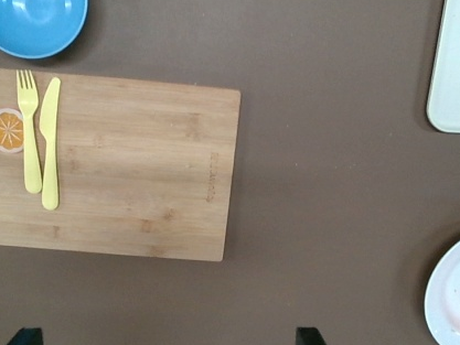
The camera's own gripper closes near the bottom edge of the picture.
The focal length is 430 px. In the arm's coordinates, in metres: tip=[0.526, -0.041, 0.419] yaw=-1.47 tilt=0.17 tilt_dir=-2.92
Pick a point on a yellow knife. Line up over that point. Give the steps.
Yellow knife: at (47, 116)
Spot straight below the gripper: (183, 144)
Error right in the picture ~ -0.173 m
Error up in the picture ~ 0.041 m
Picture right, in the arm's axes = (cos(yaw), sin(yaw)) = (cos(-1.47), sin(-1.47)) = (0.101, -0.995)
Picture up, in the arm's axes = (-sin(yaw), cos(yaw)) = (0.995, 0.101)
Move = error right * picture right + error up * picture up = -0.173 * (0.101, -0.995) + 0.041 * (0.995, 0.101) = (0.023, 0.176) m
Goal = tip + move = (0.526, -0.041) + (0.023, 0.176) = (0.549, 0.135) m
Distance to move = sqrt(0.023**2 + 0.176**2) = 0.177 m
Lined up before the move (within 0.02 m)? 0.177 >= 0.02, so no
